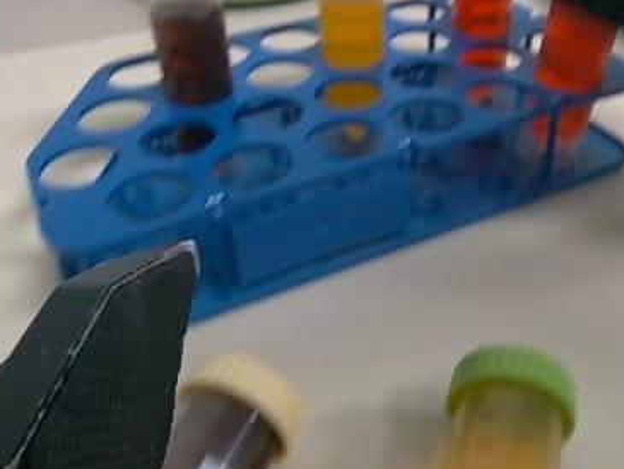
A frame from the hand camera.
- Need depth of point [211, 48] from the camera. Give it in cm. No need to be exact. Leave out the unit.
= 26
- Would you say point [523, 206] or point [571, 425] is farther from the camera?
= point [523, 206]
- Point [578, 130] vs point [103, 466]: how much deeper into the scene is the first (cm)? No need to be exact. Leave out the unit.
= 21
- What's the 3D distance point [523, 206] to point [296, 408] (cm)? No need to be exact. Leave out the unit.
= 15
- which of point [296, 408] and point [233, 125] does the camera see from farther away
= point [233, 125]
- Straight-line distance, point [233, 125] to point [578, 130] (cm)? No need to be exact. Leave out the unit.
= 14
